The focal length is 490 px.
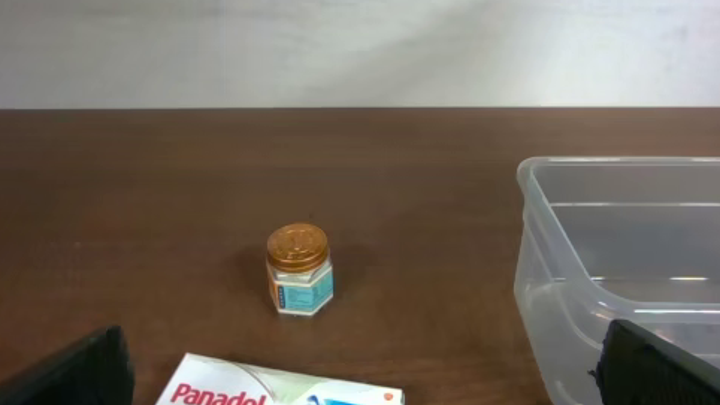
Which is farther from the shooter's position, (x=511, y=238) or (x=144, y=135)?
(x=144, y=135)

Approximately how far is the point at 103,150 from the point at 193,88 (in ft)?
0.451

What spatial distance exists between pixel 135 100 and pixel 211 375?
472 mm

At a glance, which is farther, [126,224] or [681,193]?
[126,224]

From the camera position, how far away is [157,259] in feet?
1.238

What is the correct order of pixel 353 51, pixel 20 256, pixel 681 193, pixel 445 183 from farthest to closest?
pixel 353 51 → pixel 445 183 → pixel 20 256 → pixel 681 193

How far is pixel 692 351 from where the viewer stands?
0.760 feet

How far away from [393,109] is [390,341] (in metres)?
0.373

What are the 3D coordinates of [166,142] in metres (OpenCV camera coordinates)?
(-0.216, -0.067, 0.542)

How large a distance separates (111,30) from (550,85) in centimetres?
54.6

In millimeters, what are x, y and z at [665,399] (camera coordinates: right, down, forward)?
(48, 31, 76)

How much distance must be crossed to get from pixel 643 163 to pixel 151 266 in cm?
35.8

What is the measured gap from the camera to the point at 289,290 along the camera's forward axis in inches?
12.43

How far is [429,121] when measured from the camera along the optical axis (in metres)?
0.589

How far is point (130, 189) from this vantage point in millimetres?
462

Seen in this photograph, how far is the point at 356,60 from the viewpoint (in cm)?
59.3

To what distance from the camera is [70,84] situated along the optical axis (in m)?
0.606

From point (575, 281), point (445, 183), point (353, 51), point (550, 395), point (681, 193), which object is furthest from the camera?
point (353, 51)

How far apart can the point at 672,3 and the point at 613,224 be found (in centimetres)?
38.6

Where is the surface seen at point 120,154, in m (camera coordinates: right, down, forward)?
(-0.255, -0.052, 0.519)

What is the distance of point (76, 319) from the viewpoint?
0.328 meters

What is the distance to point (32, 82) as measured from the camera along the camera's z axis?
23.82 inches

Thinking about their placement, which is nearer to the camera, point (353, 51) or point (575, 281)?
point (575, 281)
